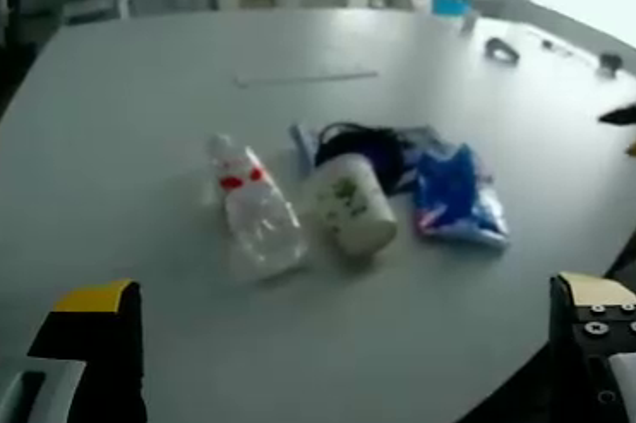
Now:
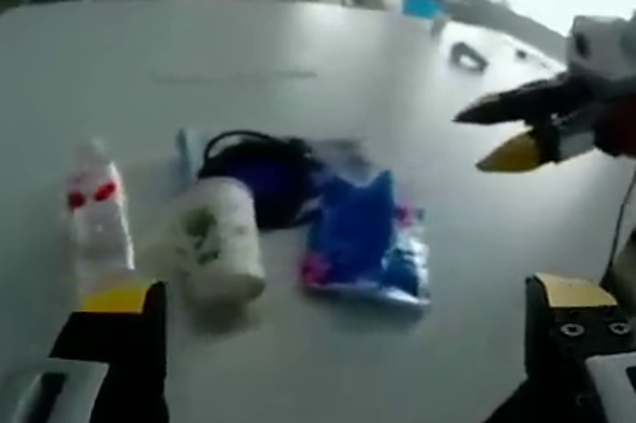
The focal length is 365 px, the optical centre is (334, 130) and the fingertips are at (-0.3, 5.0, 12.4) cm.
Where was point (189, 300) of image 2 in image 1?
[337, 250]
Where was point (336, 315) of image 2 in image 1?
[442, 255]
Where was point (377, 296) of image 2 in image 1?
[473, 236]
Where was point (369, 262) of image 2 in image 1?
[463, 214]
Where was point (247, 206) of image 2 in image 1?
[373, 174]
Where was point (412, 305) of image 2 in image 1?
[498, 242]
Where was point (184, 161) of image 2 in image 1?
[301, 149]
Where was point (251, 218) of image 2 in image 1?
[377, 183]
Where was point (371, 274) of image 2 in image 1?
[467, 220]
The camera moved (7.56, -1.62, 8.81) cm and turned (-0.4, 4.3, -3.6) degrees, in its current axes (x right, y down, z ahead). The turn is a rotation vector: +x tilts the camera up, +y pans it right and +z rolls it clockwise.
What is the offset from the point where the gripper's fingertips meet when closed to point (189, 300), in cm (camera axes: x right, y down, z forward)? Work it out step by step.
Match in image 1: (337, 250)
Lens distortion: too large to triangulate
Estimated depth ≈ 23.6 cm
Right of the camera ≈ -10.9 cm
Down from the camera ≈ 12.8 cm
From the fingertips = (right, down, depth) − fingertips = (-10.9, 12.8, 23.6) − (-0.3, 5.0, 12.4) = (-10.6, 7.8, 11.2) cm
If I closed now, would that point be between the fingertips? no
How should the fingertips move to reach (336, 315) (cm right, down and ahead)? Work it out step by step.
Match in image 1: (442, 255)
Lens distortion: too large to triangulate
Estimated depth ≈ 25.8 cm
Right of the camera ≈ 0.2 cm
Down from the camera ≈ 14.5 cm
From the fingertips = (right, down, depth) − fingertips = (0.2, 14.5, 25.8) − (-0.3, 5.0, 12.4) = (0.5, 9.5, 13.4) cm
If I closed now, would that point be between the fingertips? no
